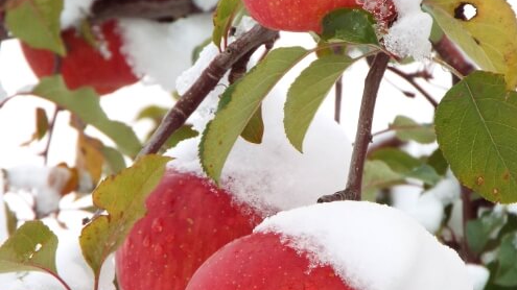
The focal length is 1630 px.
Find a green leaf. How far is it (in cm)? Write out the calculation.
Location: (242, 106)
Opposite edges: (202, 164), (287, 47)
Span in pixels = sqrt((287 - 202)^2 + (164 - 47)^2) = 145 px
Physical span: about 6.0 cm
Distance = focal length * physical span / span in pixels = 1630 * 6.0 / 145 = 67.4 cm
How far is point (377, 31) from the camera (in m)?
0.654
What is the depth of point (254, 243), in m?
0.639
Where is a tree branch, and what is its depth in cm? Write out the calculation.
Location: (362, 131)
Opposite edges: (345, 199), (382, 52)
Span in pixels = sqrt((382 - 345)^2 + (199 - 52)^2) = 152 px
Physical span: about 6.2 cm
Distance = focal length * physical span / span in pixels = 1630 * 6.2 / 152 = 66.5 cm
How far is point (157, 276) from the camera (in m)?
0.703
